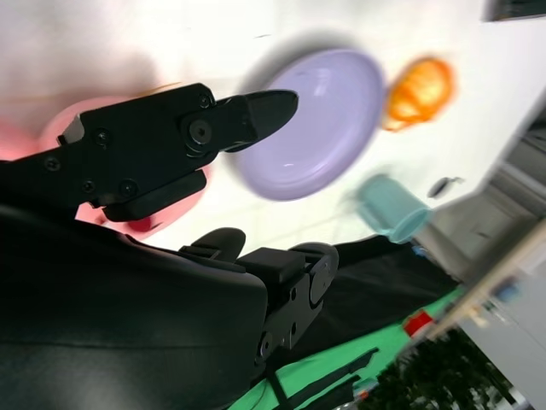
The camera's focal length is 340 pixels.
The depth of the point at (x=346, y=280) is 39 inches.
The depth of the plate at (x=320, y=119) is 16 inches.
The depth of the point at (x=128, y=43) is 10 inches.
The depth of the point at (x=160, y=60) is 11 inches.
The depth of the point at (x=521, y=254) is 70 inches.
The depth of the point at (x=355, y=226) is 26 inches.
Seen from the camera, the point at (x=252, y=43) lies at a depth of 12 inches.
